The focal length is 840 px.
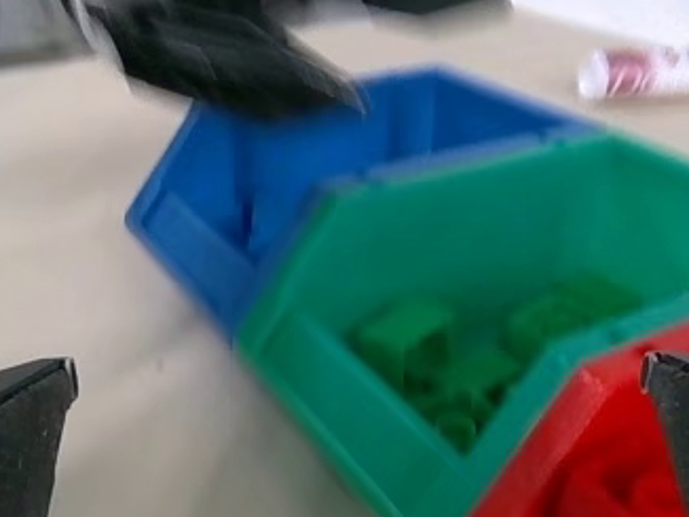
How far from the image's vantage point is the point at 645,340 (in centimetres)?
21.9

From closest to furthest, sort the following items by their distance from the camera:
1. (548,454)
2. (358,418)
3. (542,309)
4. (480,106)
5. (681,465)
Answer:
(681,465)
(548,454)
(358,418)
(542,309)
(480,106)

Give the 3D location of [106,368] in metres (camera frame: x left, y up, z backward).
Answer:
(0.098, -0.045, -0.339)

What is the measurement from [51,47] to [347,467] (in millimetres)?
192

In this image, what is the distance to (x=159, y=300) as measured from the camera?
0.39 m

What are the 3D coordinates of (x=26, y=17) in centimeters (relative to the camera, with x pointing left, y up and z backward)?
(11.4, 8.6, -30.2)

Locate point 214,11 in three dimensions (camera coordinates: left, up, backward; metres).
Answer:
(0.040, 0.076, -0.262)

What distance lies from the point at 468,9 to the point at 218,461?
17.2 cm

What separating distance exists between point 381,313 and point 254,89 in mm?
121

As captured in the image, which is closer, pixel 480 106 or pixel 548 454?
pixel 548 454

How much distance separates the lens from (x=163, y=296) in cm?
39.3

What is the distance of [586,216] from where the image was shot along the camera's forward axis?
365mm

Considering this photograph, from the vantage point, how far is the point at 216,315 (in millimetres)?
321

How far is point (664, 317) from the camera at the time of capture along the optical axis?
0.752ft

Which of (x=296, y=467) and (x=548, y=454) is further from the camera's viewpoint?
(x=296, y=467)

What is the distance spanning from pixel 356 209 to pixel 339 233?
1.0 cm

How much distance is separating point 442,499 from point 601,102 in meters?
0.52

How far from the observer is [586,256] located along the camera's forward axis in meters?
0.37

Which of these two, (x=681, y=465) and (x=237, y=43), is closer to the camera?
(x=681, y=465)

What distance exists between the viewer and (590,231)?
367mm

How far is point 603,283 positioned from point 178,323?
0.609 ft

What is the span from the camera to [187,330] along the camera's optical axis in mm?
364

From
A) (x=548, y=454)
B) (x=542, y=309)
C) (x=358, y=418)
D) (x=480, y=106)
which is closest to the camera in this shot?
(x=548, y=454)
